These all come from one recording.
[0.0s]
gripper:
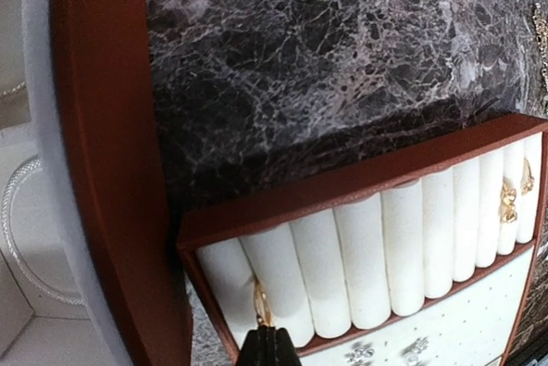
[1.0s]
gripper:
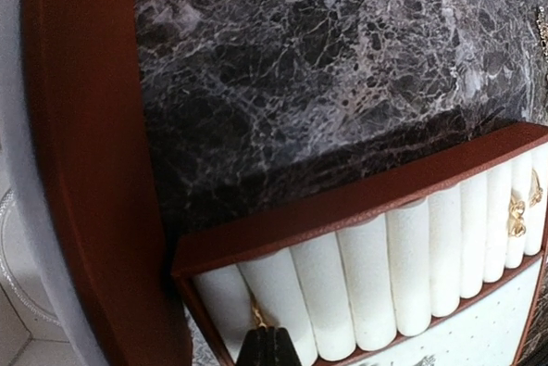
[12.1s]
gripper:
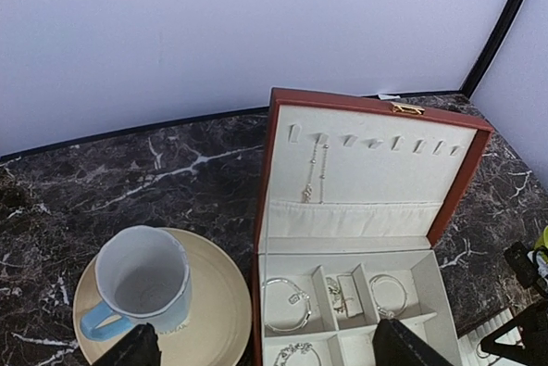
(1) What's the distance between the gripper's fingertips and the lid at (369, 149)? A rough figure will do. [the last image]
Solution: 23 cm
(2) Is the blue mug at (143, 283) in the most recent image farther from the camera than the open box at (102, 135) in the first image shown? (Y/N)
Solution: Y
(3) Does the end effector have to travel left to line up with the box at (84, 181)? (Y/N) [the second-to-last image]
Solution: Y
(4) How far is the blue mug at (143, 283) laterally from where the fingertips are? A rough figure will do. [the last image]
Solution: Left 13 cm
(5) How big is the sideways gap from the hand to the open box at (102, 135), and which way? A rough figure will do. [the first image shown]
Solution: Left 3 cm
